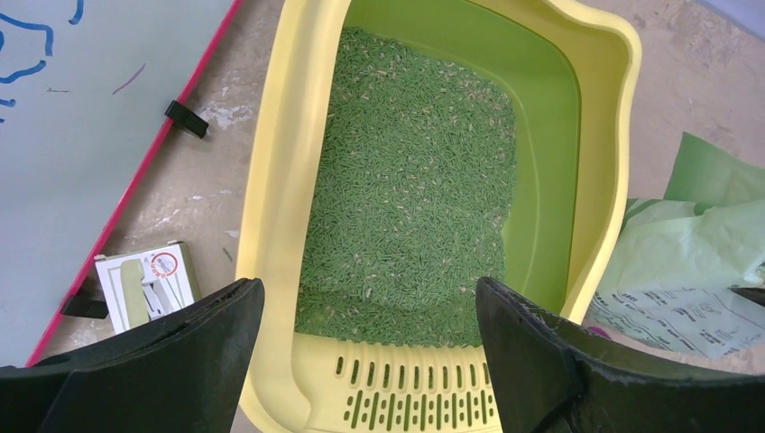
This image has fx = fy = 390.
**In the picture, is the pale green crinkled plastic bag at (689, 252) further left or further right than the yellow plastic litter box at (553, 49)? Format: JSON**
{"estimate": "right"}

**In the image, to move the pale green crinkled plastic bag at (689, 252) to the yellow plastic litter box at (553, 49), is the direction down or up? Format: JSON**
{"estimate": "up"}

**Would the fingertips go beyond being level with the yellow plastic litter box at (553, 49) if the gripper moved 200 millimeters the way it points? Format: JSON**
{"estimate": false}

